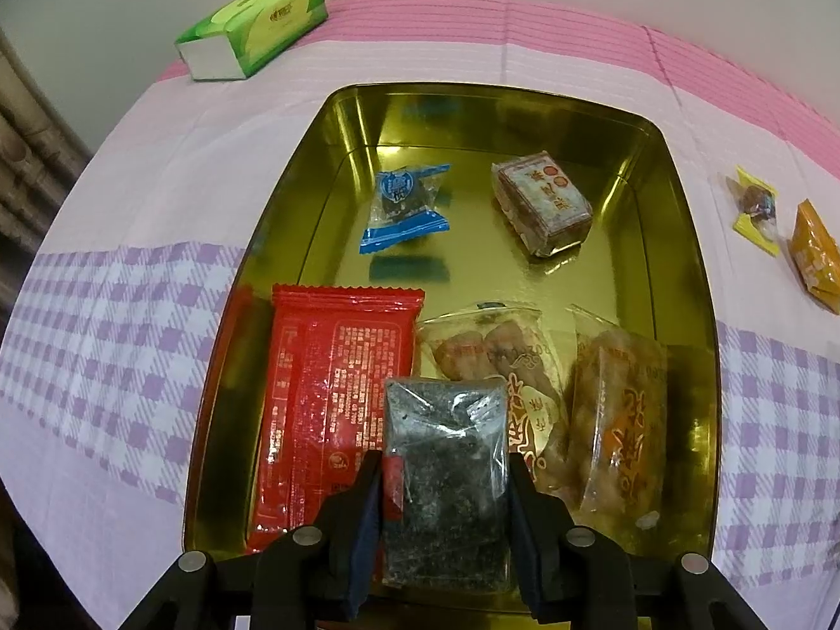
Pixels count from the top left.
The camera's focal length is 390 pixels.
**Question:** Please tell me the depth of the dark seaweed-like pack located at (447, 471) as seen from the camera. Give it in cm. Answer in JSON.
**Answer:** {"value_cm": 10.1}

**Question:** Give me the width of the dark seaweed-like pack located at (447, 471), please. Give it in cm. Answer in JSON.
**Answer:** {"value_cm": 3.3}

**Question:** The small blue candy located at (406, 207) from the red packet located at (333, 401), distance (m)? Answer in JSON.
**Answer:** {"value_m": 0.098}

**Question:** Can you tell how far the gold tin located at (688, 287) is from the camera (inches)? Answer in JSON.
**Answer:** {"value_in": 5.4}

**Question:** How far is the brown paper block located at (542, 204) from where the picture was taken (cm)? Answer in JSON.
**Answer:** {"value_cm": 16.8}

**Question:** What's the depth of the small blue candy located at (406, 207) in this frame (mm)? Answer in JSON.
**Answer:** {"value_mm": 175}

